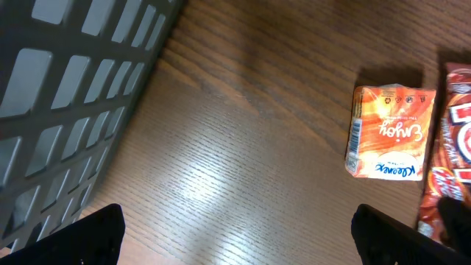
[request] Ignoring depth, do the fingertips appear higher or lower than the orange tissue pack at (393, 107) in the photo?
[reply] lower
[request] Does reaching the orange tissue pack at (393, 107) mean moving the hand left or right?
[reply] right
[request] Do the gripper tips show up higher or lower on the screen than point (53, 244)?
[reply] higher
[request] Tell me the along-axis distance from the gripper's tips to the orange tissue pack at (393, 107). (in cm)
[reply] 10.4
